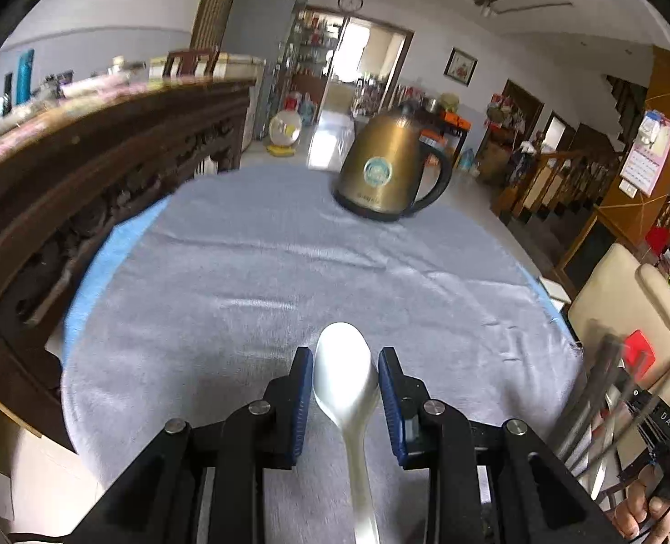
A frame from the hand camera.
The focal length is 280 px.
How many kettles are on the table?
One
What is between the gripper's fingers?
The gripper is holding a white spoon.
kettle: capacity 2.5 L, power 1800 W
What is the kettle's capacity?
The kettle's capacity is 2.5 L.
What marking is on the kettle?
A round, light-coloured sticker
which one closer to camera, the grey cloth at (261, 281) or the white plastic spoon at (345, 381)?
The white plastic spoon, I think.
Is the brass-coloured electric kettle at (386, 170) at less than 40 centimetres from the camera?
no
